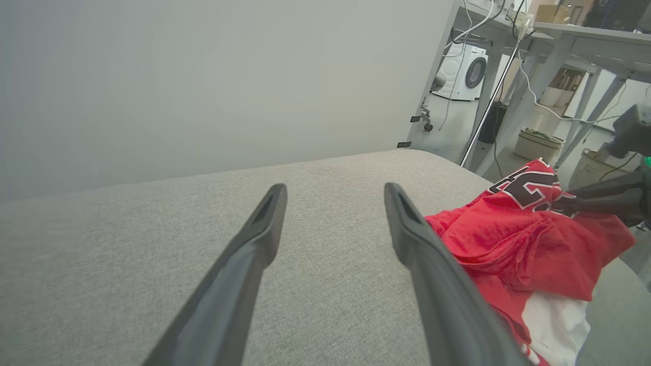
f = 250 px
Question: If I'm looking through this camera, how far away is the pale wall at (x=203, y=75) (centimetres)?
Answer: It's roughly 50.0 centimetres from the lens.

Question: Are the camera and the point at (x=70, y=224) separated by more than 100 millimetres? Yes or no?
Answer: Yes

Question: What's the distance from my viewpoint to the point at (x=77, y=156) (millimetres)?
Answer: That's 472 millimetres.

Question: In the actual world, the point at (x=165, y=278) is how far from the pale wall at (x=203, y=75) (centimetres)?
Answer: Close to 42.3 centimetres.

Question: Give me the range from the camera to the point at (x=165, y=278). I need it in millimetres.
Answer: Somewhere near 212 millimetres.

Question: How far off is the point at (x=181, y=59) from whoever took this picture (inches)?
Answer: 18.5 inches.

